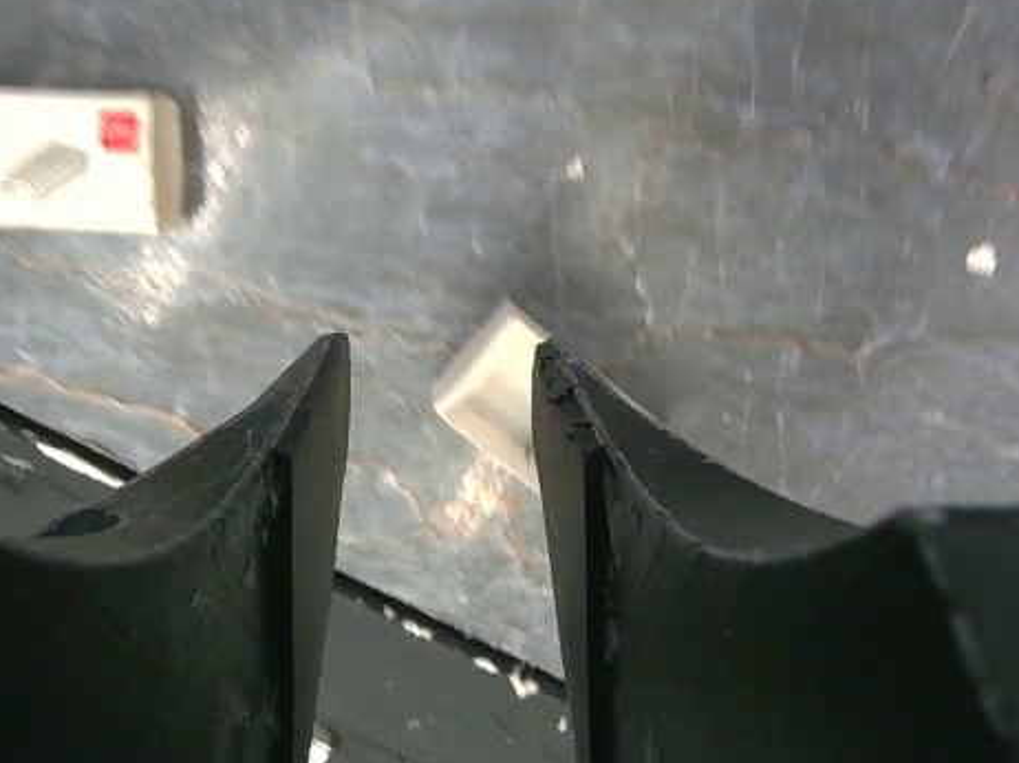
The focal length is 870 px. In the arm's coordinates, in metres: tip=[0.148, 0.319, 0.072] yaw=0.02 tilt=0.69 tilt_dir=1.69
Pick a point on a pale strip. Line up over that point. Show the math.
Pale strip: at (495, 380)
Where the gripper would land: (459, 278)
Error right in the image ≈ 0.009 m
Error up in the image ≈ -0.023 m
Image right, in the arm's axes = (cos(yaw), sin(yaw)) = (cos(0.02), sin(0.02)) = (1.000, 0.020)
Image up, in the arm's axes = (-sin(yaw), cos(yaw)) = (-0.020, 1.000)
Move = error right × image right + error up × image up = 0.009 × (1.000, 0.020) + (-0.023) × (-0.020, 1.000) = (0.009, -0.023) m
New position = tip + move = (0.148, 0.319) + (0.009, -0.023) = (0.157, 0.296) m
Distance to move = √(0.009² + (-0.023)²) = 0.025 m
Already lined up (within 0.02 m)? 0.025 ≥ 0.02, so no
